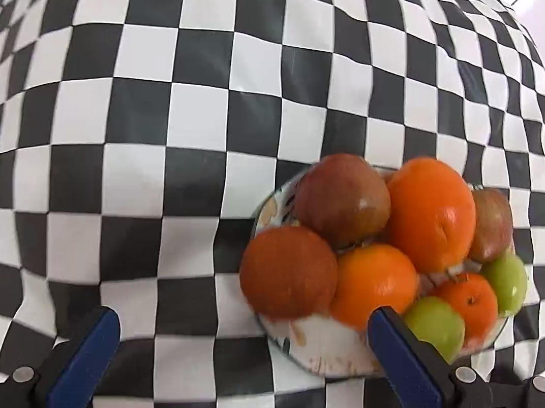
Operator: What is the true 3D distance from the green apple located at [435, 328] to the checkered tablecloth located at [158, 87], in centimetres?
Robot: Roughly 23.1 cm
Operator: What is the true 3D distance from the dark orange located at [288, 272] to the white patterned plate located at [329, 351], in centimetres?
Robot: Roughly 8.4 cm
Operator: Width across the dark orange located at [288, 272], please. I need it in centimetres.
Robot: Roughly 5.5 cm
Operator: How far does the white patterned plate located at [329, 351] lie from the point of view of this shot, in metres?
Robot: Roughly 0.198 m
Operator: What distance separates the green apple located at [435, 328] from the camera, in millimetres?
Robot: Roughly 157 mm
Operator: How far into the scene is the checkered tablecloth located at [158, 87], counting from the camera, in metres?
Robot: Roughly 0.183 m
